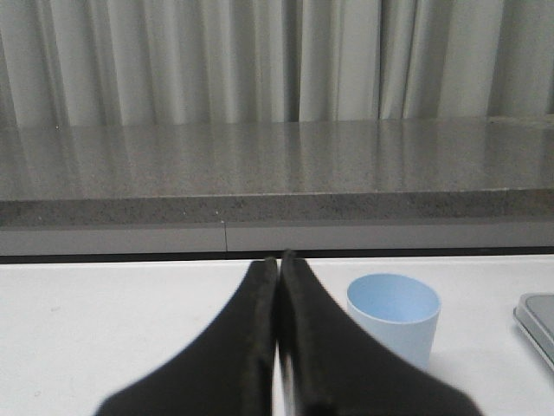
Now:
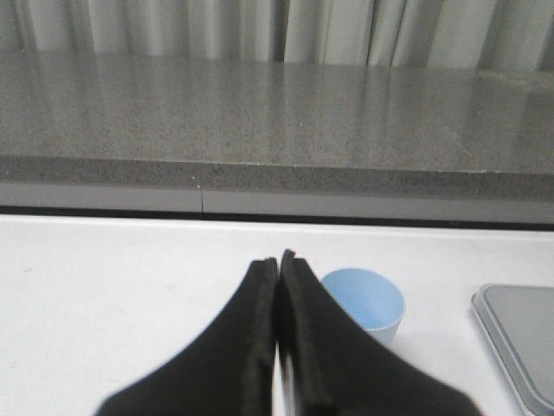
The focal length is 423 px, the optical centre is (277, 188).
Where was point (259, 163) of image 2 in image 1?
[280, 194]
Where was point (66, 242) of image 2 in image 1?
[93, 282]
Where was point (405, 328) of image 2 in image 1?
[442, 345]
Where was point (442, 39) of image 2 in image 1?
[449, 91]
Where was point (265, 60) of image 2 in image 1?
[281, 121]
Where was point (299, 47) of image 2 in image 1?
[313, 106]
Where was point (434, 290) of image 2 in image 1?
[473, 309]
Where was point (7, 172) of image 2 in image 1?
[39, 218]
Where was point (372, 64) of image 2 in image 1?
[384, 118]
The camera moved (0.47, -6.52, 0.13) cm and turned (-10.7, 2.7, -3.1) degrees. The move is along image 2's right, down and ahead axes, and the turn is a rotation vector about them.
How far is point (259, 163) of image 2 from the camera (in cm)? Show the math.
In image 1: (280, 194)
Lens distortion: small
Corrected for the turn = (280, 194) rotated by (10.7, -2.7, 3.1) degrees = (262, 114)
Shift in y = 114 - 163 = -49 px
Pixels from centre = 114 - 188 = -74 px
Depth = (focal length * move down - pixels from centre * move ahead) / shift = (423 * (-6.52) - (-74) * 0.13) / (-49) = (-2757.96 - (-9.62)) / (-49) = -2748.34 / (-49) = 56.1 cm
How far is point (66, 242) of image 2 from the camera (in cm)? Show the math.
In image 1: (93, 282)
Lens distortion: small
Corrected for the turn = (93, 282) rotated by (10.7, -2.7, 3.1) degrees = (70, 192)
Shift in y = 192 - 242 = -50 px
Pixels from centre = 192 - 188 = 4 px
Depth = (focal length * move down - pixels from centre * move ahead) / shift = (423 * (-6.52) - 4 * 0.13) / (-50) = (-2757.96 - 0.52) / (-50) = -2758.48 / (-50) = 55.2 cm
